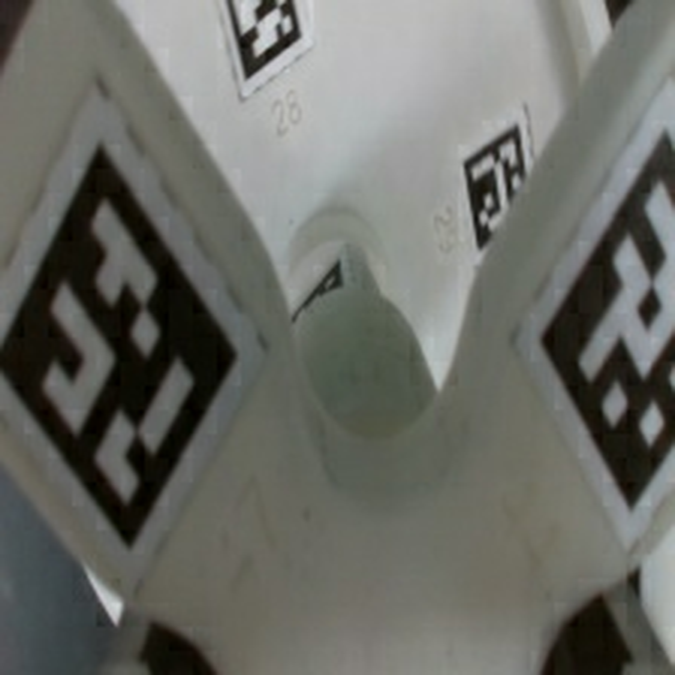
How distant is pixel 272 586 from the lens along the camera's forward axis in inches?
2.41

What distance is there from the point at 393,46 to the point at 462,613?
123 mm

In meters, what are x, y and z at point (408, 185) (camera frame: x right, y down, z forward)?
(0.024, -0.030, 0.172)

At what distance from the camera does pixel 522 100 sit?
168 mm

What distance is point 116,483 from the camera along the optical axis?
2.16 inches

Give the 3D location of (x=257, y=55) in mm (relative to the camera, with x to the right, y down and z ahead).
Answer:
(-28, -51, 157)

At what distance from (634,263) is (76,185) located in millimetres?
60

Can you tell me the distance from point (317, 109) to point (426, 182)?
4.2 centimetres

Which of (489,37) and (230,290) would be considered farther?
(489,37)

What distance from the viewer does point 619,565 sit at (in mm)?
64

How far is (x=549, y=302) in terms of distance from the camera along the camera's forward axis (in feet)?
0.180

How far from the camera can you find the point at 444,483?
2.38 inches

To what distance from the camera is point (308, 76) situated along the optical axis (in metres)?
0.160

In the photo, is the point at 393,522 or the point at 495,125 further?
the point at 495,125

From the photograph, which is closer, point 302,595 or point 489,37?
point 302,595

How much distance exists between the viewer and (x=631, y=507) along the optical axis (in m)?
0.061

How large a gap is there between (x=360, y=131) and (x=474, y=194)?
4.4 centimetres
